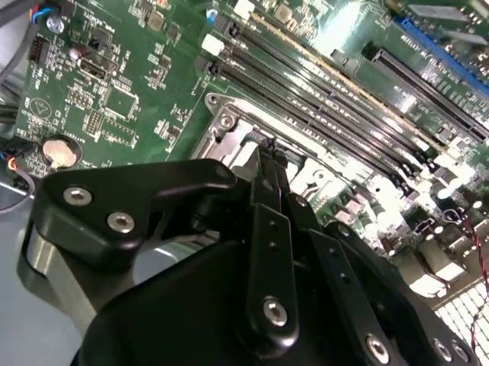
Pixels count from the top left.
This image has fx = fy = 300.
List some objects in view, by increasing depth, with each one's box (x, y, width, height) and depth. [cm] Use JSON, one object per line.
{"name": "black expansion slot", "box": [215, 16, 215, 147], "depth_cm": 13.6}
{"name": "blue expansion slot", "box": [394, 17, 95, 80], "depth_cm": 14.3}
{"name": "black expansion slot", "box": [362, 43, 127, 100], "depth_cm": 15.1}
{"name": "black expansion slot", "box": [228, 44, 192, 132], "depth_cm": 17.0}
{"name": "green motherboard", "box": [16, 0, 473, 168], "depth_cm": 17.7}

